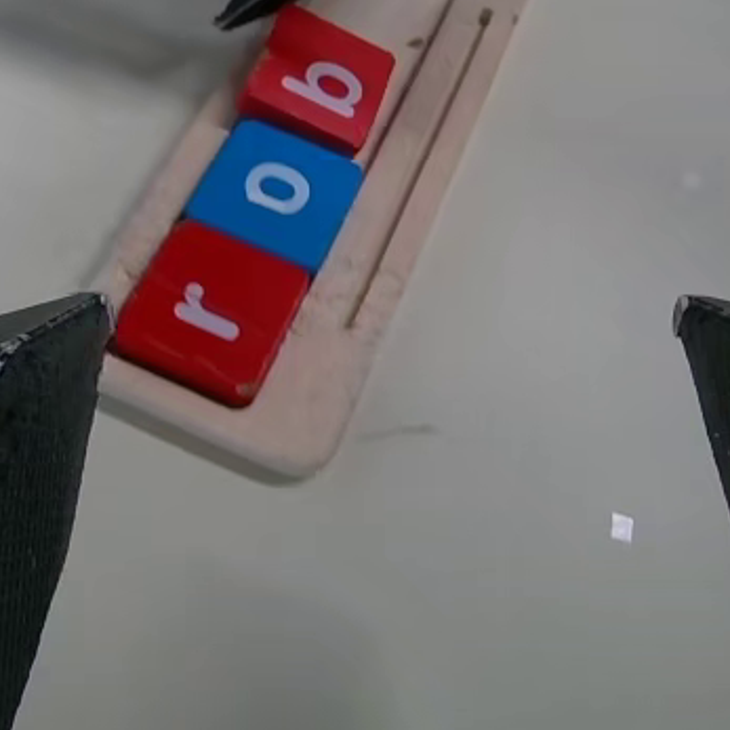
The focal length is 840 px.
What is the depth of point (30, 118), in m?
0.192
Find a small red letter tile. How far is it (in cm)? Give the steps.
Pixel: (209, 312)
Edges: (142, 280), (280, 344)
Size in pixels = √((280 - 142)² + (344 - 280)²) = 152 px
Actual size ≈ 3.0 cm
Distance = focal length × actual size / size in pixels = 840 × 3.0 / 152 = 16.6 cm
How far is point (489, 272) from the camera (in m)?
0.188
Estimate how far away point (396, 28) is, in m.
0.218
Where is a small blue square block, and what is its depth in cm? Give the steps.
Pixel: (274, 192)
Edges: (212, 162), (342, 222)
Size in pixels = √((342 - 212)² + (222 - 162)²) = 143 px
Actual size ≈ 3.2 cm
Distance = focal length × actual size / size in pixels = 840 × 3.2 / 143 = 18.8 cm
